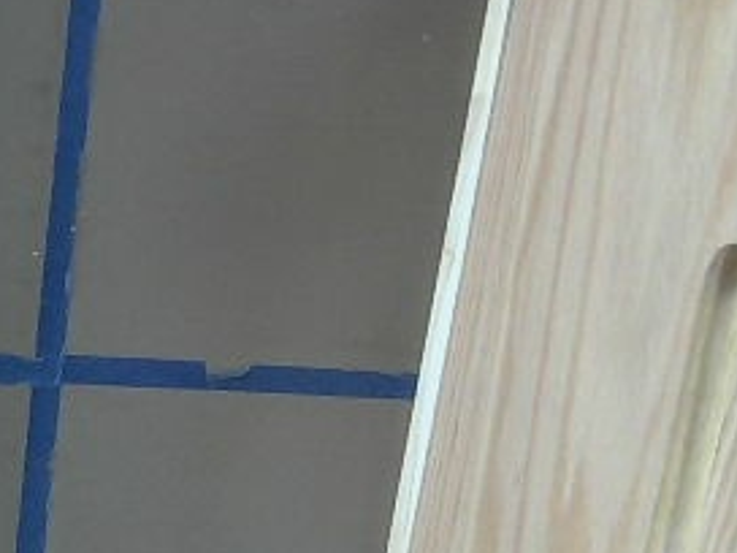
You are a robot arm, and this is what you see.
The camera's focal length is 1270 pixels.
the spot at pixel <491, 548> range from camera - 0.392m
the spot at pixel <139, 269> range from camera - 0.411m
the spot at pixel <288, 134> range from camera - 0.425m
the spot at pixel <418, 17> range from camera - 0.438m
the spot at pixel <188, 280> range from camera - 0.417m
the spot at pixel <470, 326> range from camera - 0.427m
